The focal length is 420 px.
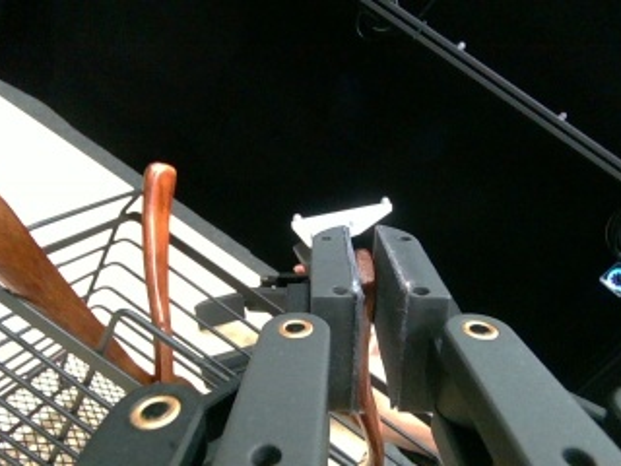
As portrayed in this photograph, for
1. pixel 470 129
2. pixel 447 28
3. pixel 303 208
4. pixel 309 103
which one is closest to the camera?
pixel 447 28

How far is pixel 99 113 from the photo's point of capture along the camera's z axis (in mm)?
1410

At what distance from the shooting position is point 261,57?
120.7 cm

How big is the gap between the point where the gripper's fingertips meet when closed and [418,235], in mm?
1217

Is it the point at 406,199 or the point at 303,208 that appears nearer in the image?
the point at 406,199

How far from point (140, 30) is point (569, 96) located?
1.211 m

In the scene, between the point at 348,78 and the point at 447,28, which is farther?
the point at 348,78

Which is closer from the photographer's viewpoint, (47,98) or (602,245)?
(602,245)

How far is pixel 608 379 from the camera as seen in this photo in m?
1.203

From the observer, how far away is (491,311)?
1.313 meters

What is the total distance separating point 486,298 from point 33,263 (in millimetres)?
1343

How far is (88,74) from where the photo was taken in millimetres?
1364

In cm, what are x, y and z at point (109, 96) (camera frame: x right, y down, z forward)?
(-65.1, -44.4, 137.6)

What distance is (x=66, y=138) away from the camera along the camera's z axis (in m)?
1.430

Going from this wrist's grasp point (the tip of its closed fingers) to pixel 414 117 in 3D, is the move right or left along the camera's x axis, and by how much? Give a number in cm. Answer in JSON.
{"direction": "right", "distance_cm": 27.6}

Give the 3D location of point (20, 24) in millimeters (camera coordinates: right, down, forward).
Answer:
(-921, -663, 1350)

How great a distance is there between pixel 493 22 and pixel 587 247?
674 mm

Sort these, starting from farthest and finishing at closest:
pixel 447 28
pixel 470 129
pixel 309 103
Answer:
pixel 309 103, pixel 470 129, pixel 447 28

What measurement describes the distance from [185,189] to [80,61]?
51.4cm

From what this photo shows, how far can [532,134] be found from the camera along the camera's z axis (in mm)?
1094

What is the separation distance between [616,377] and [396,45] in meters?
1.137

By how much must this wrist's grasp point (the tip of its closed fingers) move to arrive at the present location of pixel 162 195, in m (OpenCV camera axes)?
(-0.084, -0.024, 0.088)

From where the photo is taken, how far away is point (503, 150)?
1.130 metres

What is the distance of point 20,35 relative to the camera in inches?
53.80

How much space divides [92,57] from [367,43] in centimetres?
87.2

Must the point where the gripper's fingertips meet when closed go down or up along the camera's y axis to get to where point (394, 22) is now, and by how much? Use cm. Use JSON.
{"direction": "up", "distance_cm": 52.7}

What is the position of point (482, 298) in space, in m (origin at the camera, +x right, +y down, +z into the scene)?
(0.542, 0.205, 1.305)
